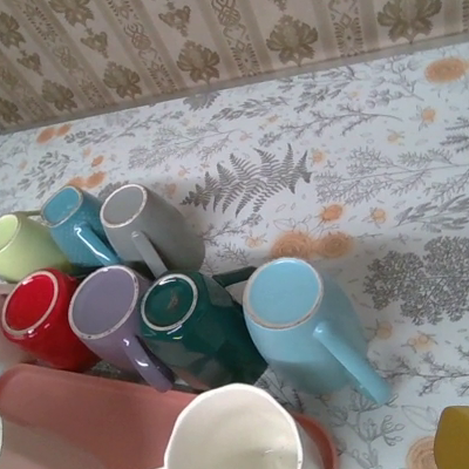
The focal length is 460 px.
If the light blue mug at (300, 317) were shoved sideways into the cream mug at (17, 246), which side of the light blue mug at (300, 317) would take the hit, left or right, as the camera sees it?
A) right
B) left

B) left

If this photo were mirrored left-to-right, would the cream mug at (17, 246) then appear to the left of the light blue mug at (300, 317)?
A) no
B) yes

A) no

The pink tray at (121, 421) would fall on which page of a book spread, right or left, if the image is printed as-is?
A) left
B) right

A) left

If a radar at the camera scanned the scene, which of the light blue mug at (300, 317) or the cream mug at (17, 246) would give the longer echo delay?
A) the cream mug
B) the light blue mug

A) the cream mug

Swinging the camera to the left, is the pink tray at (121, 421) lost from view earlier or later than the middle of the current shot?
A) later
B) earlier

A) later

